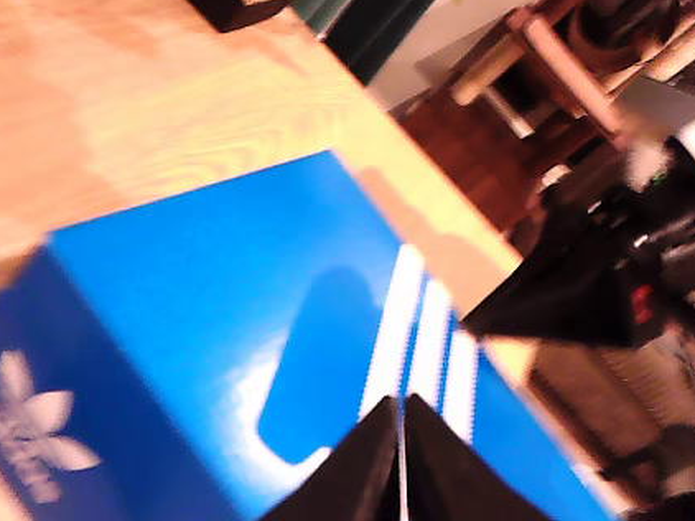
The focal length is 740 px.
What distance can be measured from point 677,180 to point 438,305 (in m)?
0.139

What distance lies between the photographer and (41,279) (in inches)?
10.90

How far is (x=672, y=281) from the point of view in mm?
363

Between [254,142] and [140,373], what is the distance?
0.339 meters

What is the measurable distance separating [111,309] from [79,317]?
13mm

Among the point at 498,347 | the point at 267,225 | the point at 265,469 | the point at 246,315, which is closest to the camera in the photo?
the point at 265,469

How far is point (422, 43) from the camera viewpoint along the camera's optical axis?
129.1 centimetres

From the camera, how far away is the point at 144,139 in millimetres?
495

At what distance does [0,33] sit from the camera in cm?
46.5

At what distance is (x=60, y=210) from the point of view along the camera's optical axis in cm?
41.9

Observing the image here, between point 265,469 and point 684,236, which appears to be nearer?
point 265,469

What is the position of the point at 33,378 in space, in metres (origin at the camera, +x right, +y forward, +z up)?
(-0.119, 0.290, -0.045)

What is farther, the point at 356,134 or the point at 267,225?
the point at 356,134

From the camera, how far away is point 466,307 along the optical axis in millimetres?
642

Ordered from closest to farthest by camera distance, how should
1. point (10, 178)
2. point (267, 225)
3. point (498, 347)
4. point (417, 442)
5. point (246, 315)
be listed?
1. point (417, 442)
2. point (246, 315)
3. point (267, 225)
4. point (10, 178)
5. point (498, 347)

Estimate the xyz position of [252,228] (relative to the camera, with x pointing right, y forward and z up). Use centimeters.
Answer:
(-4.3, 33.9, 1.5)

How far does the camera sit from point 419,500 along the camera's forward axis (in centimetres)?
10.7

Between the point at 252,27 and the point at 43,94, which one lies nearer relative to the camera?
the point at 43,94

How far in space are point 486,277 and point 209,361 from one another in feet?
1.490

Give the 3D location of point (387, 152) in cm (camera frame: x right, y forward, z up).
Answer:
(3.9, 70.8, 10.3)

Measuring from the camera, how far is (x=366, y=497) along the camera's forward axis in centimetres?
9.4

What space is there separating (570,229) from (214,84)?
31.7cm

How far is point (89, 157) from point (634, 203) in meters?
0.314
